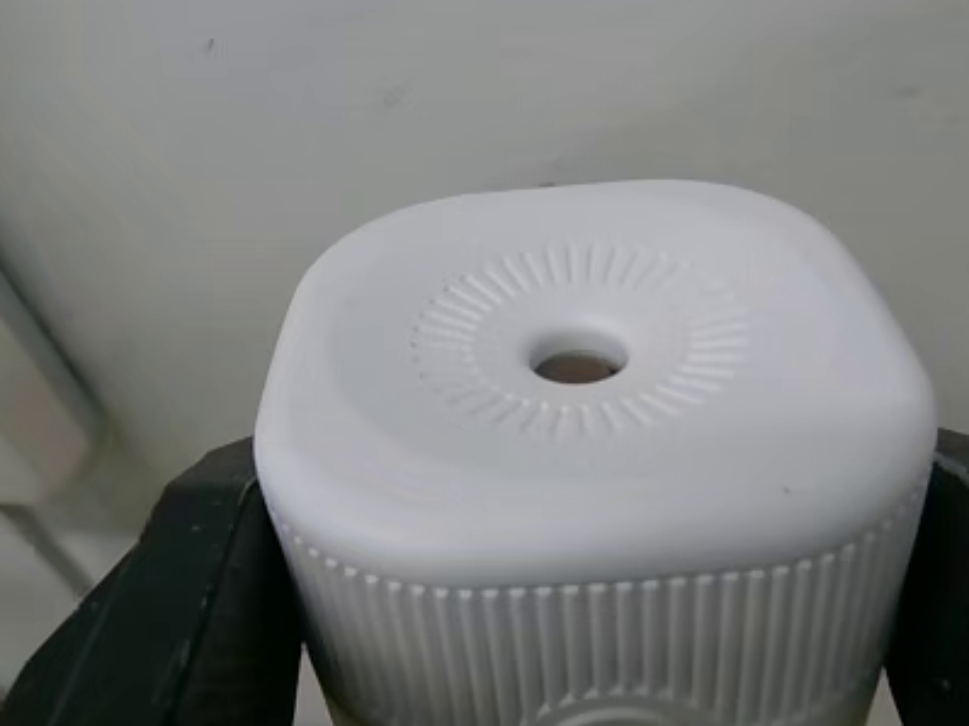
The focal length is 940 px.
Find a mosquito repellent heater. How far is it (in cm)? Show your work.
Pixel: (596, 498)
Edges: (282, 549), (925, 490)
Size in pixels = sqrt((925 - 282)^2 + (549 - 490)^2) = 646 px
Real size ≈ 5.0 cm
Depth = focal length * real size / size in pixels = 940 * 5.0 / 646 = 7.3 cm
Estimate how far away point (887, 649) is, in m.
0.08
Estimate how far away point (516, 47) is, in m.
0.15
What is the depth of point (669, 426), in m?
0.07
